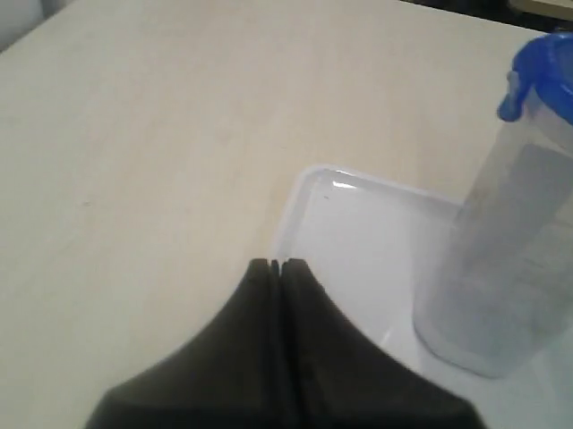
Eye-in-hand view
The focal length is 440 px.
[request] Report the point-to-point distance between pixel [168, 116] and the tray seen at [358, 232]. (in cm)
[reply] 19.7 centimetres
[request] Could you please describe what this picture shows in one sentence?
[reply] A dark gripper reaches over a pale surface towards a white tray holding a translucent container with a blue lid.
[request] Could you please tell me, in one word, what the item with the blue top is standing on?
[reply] Tray
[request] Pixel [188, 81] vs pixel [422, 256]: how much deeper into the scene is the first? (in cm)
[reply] 12.2 centimetres
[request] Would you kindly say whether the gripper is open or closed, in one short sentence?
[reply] The gripper is closed.
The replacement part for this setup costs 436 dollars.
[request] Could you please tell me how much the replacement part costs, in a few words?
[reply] 436 dollars
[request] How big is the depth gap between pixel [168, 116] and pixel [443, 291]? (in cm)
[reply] 14.2 centimetres
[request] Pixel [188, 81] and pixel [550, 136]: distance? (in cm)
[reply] 34.2 centimetres
